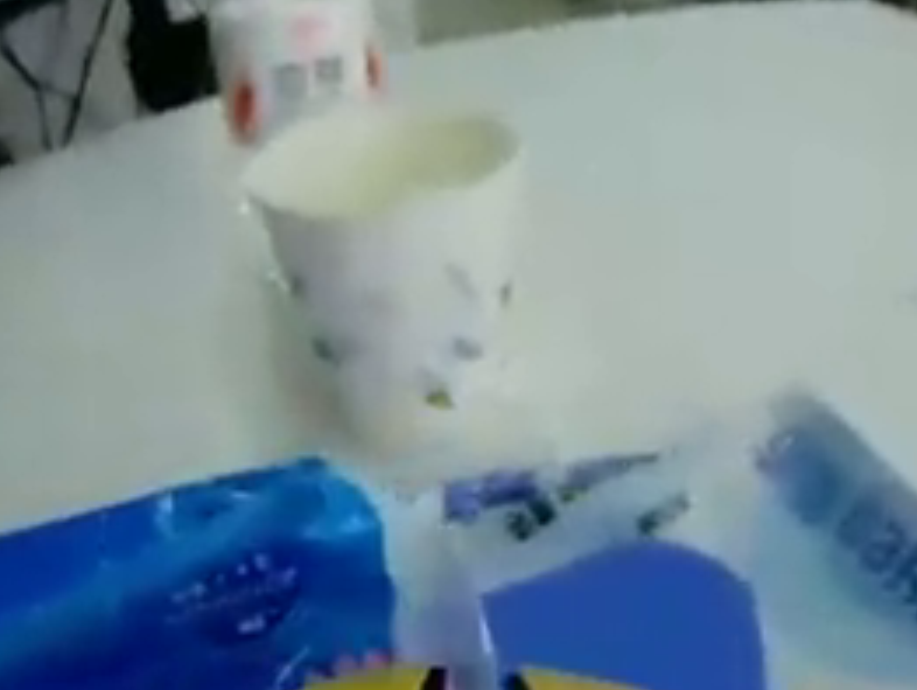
Prompt: Any idea how wide the paper cup at 393,229 is? Reply in plain English.
Response: Probably around 5.7 centimeters.

Prompt: Before I go further, how long is the paper cup at 393,229? Reply in plain English.
Response: Around 8.9 centimeters, longest side.

